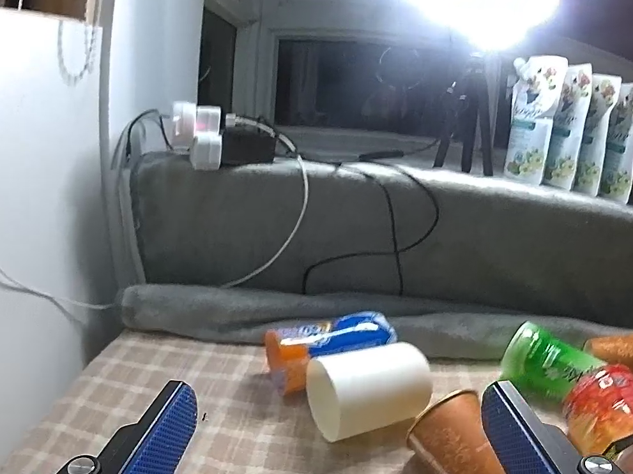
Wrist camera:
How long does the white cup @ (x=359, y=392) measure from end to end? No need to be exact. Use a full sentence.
The longest side of the white cup @ (x=359, y=392) is approximately 11 centimetres.
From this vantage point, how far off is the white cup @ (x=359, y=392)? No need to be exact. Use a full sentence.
From the look of it, the white cup @ (x=359, y=392) is 30 centimetres from the camera.
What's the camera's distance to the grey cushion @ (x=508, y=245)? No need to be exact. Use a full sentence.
In this image, the depth of the grey cushion @ (x=508, y=245) is roughly 45 centimetres.
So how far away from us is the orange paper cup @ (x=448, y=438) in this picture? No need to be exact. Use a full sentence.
The orange paper cup @ (x=448, y=438) appears at a camera distance of 27 centimetres.
